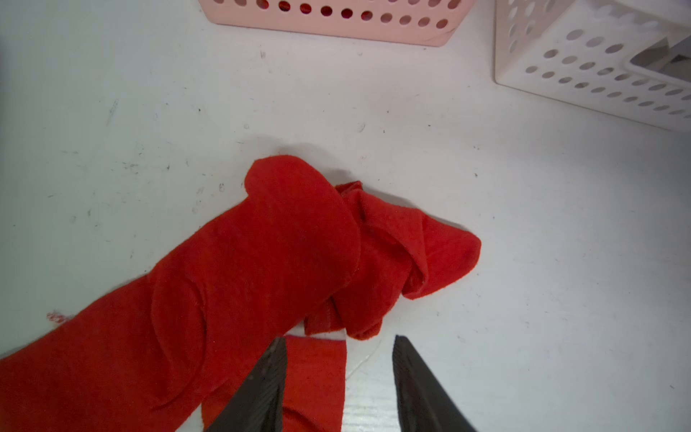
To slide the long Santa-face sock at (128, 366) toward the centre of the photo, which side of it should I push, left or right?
left

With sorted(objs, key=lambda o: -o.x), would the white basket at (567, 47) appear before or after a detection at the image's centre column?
before

